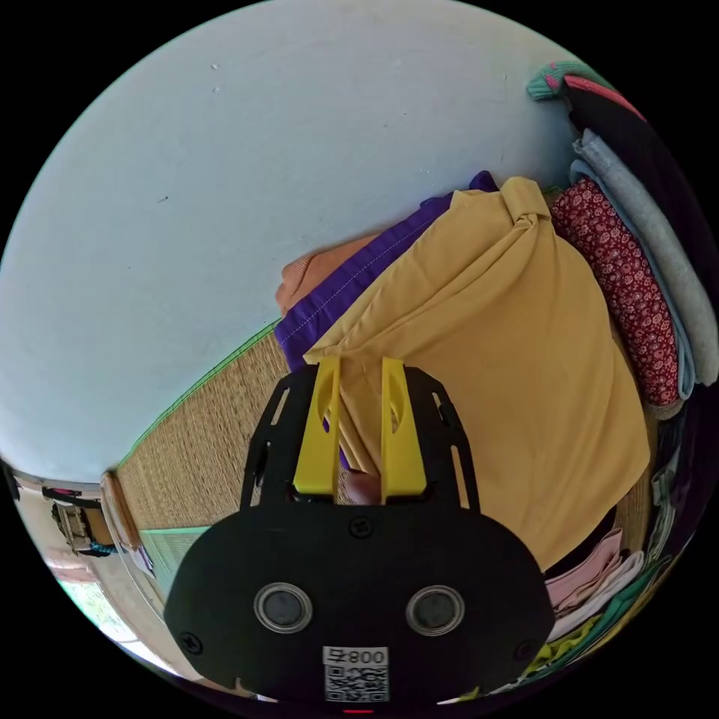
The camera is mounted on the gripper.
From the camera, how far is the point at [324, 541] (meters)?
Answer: around 0.041 m
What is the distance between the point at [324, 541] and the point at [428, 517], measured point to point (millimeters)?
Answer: around 28 mm
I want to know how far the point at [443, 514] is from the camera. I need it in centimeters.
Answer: around 4.6 cm
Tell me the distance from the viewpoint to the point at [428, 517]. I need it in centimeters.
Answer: around 4.6 cm
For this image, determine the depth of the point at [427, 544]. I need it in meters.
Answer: around 0.040 m
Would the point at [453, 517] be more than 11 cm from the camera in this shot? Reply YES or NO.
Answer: NO
